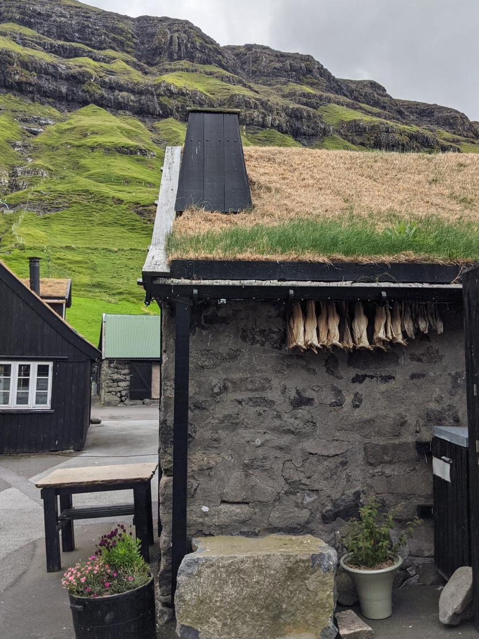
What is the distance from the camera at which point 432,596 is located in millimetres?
5167

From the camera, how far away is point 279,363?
5480 millimetres

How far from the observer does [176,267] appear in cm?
513

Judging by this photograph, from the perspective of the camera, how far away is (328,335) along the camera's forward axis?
5.32m

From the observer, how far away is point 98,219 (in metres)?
70.0

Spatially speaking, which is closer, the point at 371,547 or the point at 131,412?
the point at 371,547

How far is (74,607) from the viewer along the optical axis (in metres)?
4.47

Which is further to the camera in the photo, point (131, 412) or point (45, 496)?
point (131, 412)

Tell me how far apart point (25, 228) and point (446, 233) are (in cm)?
6474

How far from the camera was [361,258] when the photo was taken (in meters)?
5.30

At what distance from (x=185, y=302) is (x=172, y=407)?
1098 mm

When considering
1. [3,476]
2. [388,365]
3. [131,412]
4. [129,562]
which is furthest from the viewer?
[131,412]

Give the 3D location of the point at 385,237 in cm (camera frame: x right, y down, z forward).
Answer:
(148, -84, 571)

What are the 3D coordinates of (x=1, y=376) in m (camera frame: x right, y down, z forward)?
(-6.98, 1.65, 16.52)

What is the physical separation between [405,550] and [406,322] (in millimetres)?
2146

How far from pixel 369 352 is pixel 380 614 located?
7.48ft

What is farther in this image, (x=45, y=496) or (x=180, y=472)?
(x=45, y=496)

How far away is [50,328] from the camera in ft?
54.4

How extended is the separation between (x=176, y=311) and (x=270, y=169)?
18.9 feet

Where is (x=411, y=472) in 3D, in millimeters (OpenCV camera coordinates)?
(1667, 1478, 5491)

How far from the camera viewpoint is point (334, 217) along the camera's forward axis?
23.2 ft

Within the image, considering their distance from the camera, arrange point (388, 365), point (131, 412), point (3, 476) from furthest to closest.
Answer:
1. point (131, 412)
2. point (3, 476)
3. point (388, 365)

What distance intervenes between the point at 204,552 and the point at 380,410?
2145 mm
